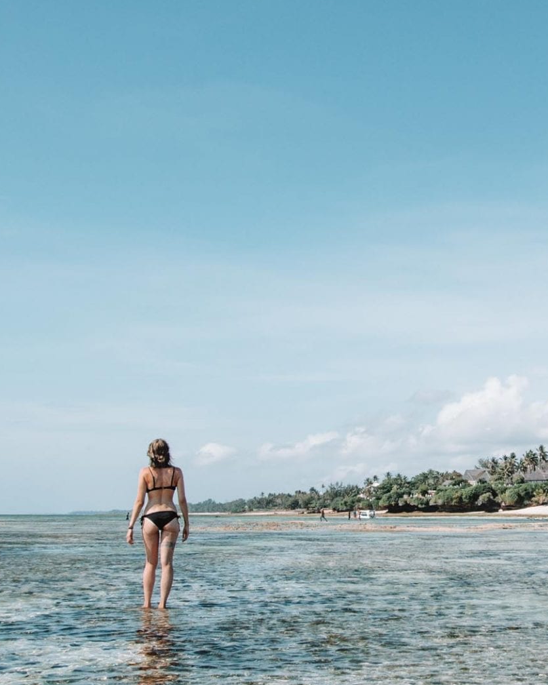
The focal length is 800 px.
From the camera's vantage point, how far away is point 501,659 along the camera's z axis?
984 centimetres

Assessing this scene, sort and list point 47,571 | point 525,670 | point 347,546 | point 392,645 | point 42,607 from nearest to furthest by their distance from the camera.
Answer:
point 525,670 → point 392,645 → point 42,607 → point 47,571 → point 347,546

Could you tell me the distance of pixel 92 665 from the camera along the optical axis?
968cm

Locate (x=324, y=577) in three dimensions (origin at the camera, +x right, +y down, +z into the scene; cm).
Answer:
(148, 704, 2317)

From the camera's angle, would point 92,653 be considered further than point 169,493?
No

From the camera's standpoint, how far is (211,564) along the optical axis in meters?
29.2

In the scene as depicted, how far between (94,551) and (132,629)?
99.9 feet

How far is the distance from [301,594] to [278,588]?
1370 mm

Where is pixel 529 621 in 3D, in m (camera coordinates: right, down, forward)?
(4.46, 4.90, 13.36)

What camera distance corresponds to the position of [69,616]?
14.6 meters

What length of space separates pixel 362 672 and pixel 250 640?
111 inches

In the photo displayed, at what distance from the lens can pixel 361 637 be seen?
11805mm

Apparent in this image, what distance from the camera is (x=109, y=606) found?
1615cm

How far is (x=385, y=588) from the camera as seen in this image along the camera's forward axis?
19651 millimetres

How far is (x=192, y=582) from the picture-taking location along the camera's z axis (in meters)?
21.6

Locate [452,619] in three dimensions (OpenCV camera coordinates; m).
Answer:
(3.18, 4.96, 13.69)

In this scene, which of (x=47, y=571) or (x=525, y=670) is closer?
(x=525, y=670)

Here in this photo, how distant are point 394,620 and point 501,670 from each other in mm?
4721

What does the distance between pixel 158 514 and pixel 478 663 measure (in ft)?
21.9

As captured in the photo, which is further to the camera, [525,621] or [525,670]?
[525,621]

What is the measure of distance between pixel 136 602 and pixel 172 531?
3127 mm

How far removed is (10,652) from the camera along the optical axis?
35.5 feet

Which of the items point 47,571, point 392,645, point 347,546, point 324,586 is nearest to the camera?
point 392,645
